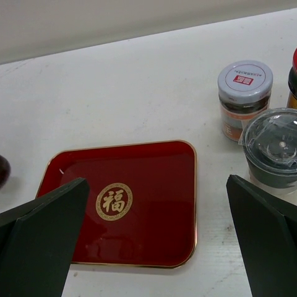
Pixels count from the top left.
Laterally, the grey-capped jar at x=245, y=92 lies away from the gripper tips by 9.4 cm right.
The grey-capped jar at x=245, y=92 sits 26.6 cm from the camera.
